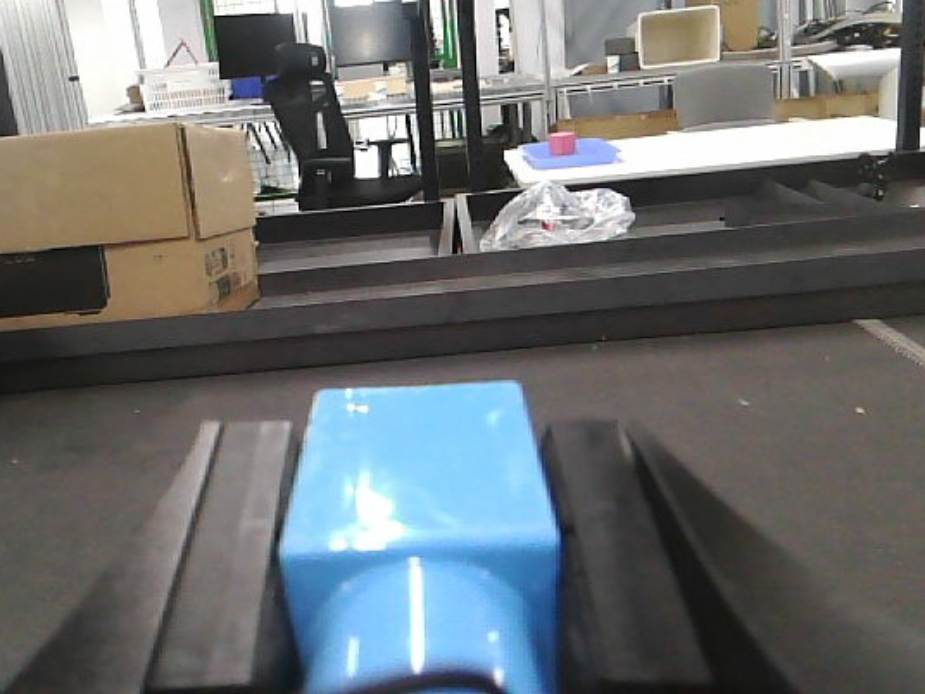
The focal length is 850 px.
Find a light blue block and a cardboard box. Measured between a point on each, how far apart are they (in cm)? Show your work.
Light blue block: pixel (418, 551), depth ≈ 8.2 cm
Cardboard box: pixel (114, 223), depth ≈ 95.0 cm
Gap in the image plane ≈ 33.9 cm
Depth gap = 95.0 − 8.2 = 86.8 cm
Distance = √(gap in the image plane² + depth gap²) = √(33.9² + 86.8²) = 93.2 cm
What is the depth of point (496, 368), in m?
0.904
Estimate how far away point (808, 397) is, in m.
0.775
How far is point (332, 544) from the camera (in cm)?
8.3
